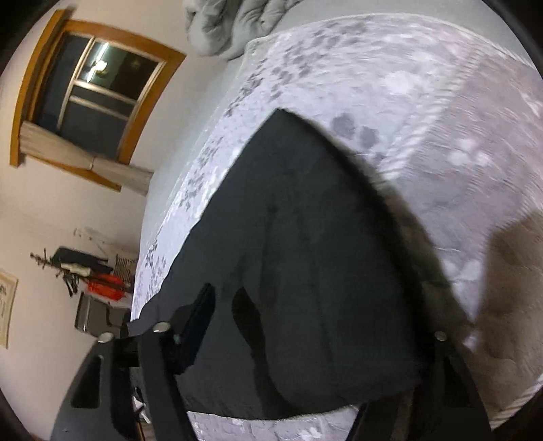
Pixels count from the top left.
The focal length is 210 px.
(1) Guess how far the spot at pixel (x=122, y=212) is from the lens. (in mm)
Solution: 2146
(2) Between the spot at pixel (x=418, y=298) and the spot at pixel (x=223, y=273), which is at greater depth?
Solution: spot at pixel (x=223, y=273)
(3) Tell me the distance from the viewpoint to the spot at pixel (x=120, y=212). (in mm)
Solution: 2123
